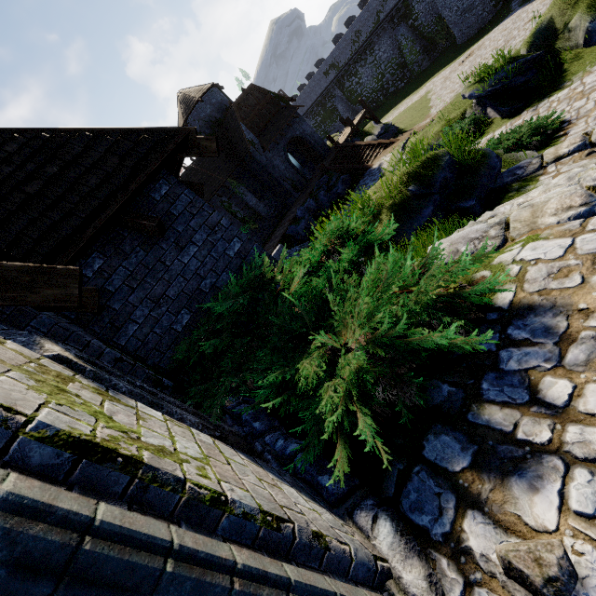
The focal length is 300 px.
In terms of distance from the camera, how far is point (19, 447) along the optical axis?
882mm

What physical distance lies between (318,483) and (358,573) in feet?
2.68

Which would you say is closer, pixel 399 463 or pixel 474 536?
pixel 474 536

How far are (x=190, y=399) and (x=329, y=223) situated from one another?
3.06 meters

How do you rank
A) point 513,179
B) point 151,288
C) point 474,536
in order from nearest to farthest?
point 474,536 → point 151,288 → point 513,179

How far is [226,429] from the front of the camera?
3.32 m

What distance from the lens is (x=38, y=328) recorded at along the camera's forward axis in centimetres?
317

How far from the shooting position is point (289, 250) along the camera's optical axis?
19.5 meters

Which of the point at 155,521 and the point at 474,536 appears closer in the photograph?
the point at 155,521

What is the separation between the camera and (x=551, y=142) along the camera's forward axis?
862 centimetres

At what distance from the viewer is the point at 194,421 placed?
2.75m

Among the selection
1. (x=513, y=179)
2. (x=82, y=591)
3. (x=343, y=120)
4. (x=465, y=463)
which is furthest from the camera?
(x=343, y=120)

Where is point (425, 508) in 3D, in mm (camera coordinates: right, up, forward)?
(739, -1226, 1731)

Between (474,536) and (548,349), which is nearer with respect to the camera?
(474,536)

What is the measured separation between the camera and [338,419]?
79.4 inches

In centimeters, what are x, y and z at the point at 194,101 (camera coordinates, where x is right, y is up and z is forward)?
(-939, 1772, 2694)

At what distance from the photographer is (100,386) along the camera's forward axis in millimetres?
1727

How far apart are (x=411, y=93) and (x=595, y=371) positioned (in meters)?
43.8

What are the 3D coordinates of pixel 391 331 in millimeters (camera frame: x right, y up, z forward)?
(637, -231, 2029)

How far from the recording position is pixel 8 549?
1.72 feet

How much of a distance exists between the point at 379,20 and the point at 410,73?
24.3 ft

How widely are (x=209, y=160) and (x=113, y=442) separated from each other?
3056 cm

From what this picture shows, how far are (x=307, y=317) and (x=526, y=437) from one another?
1.77 metres
